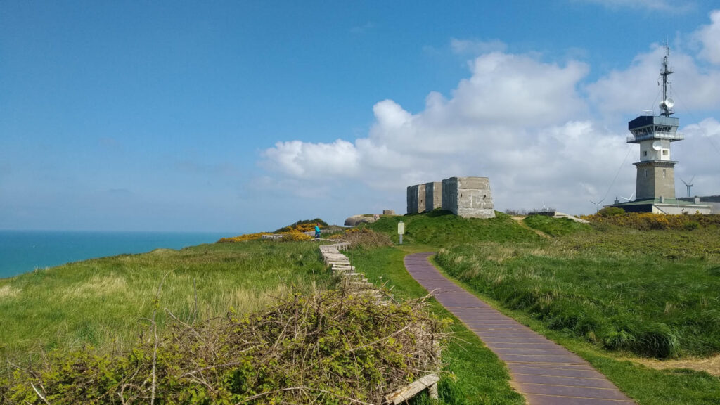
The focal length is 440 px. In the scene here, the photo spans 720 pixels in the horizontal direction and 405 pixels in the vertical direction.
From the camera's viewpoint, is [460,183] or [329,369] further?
[460,183]

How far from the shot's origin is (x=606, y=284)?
468 inches

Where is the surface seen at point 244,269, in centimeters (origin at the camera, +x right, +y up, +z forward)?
(-434, -252, 1659)

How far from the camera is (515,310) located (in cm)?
1097

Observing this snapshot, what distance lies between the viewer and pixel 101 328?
810 centimetres

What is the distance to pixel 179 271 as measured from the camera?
659 inches

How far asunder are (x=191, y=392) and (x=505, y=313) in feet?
28.4

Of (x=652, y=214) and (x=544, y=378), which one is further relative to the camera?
(x=652, y=214)

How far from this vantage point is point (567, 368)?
679 cm

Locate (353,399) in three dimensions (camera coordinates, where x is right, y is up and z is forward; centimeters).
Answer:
(-6, -173, 388)

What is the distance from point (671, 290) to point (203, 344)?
10695mm

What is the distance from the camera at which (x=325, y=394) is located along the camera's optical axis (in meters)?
4.09

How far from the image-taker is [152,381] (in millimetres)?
3465

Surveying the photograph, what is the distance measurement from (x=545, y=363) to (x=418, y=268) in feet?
34.9

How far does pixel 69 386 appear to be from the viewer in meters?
3.76

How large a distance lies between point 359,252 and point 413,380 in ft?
54.6

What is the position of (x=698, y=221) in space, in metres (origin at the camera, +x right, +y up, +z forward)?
(29.62, -1.63, 38.66)

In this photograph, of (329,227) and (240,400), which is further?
(329,227)

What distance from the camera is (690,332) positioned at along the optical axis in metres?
7.96

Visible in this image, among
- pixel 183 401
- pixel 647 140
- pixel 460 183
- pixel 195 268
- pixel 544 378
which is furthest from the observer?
pixel 647 140

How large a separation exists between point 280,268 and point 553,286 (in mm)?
9167

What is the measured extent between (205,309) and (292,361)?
4833mm

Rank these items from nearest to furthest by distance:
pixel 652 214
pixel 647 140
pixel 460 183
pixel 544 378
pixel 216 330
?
pixel 216 330, pixel 544 378, pixel 460 183, pixel 652 214, pixel 647 140
